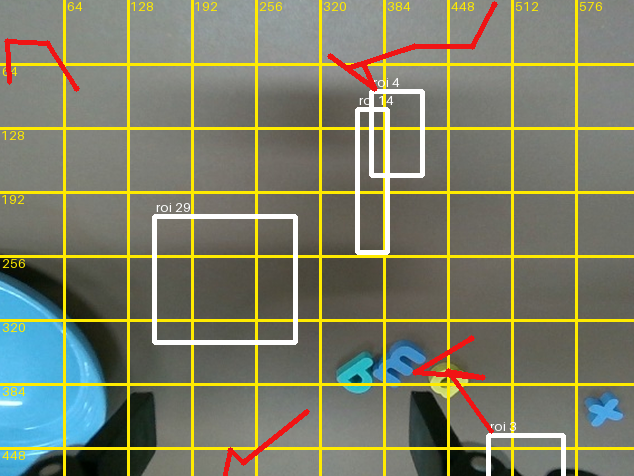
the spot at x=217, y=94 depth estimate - 24.5 centimetres
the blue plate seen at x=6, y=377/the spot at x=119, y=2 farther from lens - the blue plate seen at x=6, y=377
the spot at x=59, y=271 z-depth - 28.8 centimetres
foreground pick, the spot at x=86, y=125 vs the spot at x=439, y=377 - the spot at x=86, y=125
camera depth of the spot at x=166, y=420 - 34.3 centimetres
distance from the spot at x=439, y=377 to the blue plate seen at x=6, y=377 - 32.4 centimetres
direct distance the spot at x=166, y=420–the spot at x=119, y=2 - 29.6 centimetres
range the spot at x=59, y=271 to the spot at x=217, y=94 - 16.3 centimetres
